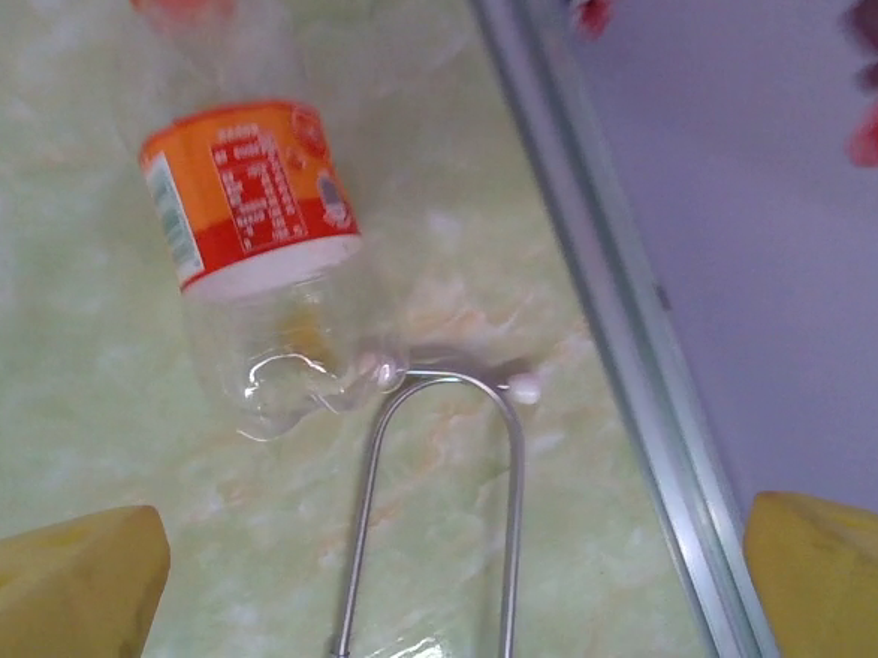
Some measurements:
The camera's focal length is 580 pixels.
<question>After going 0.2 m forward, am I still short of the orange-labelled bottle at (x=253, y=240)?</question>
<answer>No.</answer>
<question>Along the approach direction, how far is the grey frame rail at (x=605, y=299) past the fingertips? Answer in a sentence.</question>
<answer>Projected onto the approach axis, the distance from the fingertips to the grey frame rail at (x=605, y=299) comes to 0.154 m.</answer>
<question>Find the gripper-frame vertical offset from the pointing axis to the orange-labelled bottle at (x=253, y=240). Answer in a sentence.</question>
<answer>The TCP, moving up or down in the gripper frame to center on the orange-labelled bottle at (x=253, y=240), needs to go 0.023 m up.</answer>
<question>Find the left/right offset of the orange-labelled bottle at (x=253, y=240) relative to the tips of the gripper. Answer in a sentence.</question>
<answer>The left/right gap between the gripper fingers and the orange-labelled bottle at (x=253, y=240) measures 0.051 m to the left.</answer>
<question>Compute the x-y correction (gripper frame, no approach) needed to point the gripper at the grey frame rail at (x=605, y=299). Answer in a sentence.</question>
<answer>The in-plane displacement from the gripper axis to the grey frame rail at (x=605, y=299) amounts to 0.066 m to the right and 0.031 m down.</answer>
